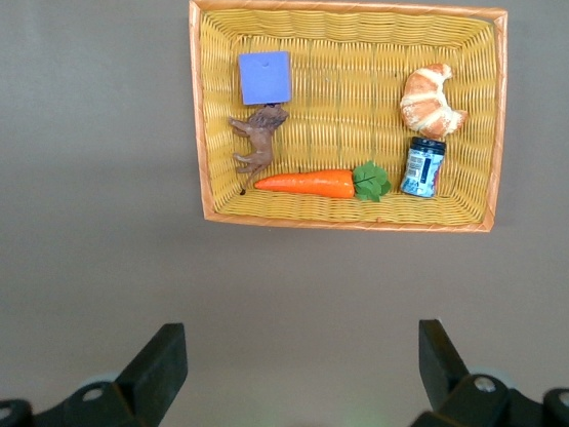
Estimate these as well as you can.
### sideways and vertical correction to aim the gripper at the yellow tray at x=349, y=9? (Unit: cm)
Move the gripper 3.6 cm right and 23.0 cm up.

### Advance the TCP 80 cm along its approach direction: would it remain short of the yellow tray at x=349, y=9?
no

